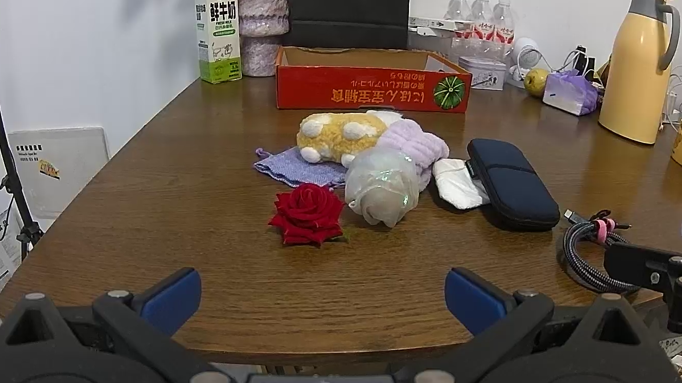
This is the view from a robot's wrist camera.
How wide must the gripper open to fit around the red rose? Use cm. Answer in JSON.

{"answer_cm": 5.0}

The red rose or the yellow plush toy: which one is nearer the camera? Answer in JSON.

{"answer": "red rose"}

How far from the camera would you say the blue knit cloth is? Use cm. Answer in JSON.

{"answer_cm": 40.3}

